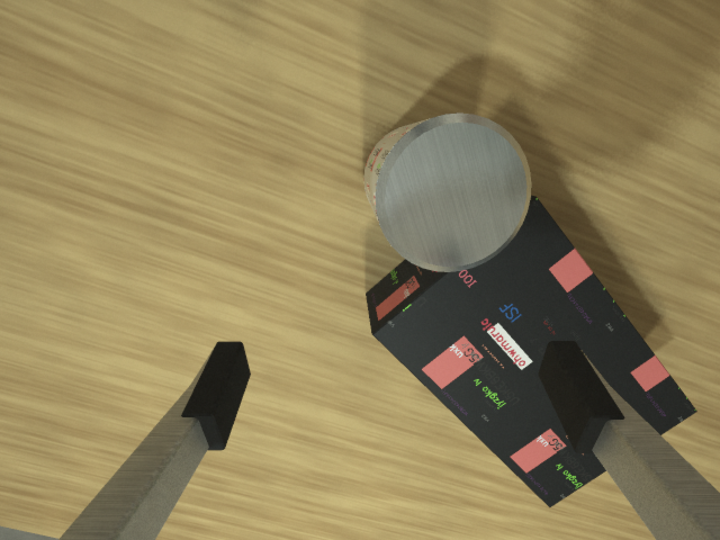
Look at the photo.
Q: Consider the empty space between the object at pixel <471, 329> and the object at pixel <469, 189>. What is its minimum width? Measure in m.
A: 0.005 m.
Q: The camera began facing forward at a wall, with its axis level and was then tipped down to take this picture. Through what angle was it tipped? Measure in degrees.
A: 72°.
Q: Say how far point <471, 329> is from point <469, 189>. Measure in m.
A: 0.101 m.
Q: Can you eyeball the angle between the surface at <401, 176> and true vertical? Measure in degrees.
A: 90°.
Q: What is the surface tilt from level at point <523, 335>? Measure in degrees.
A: 0°.
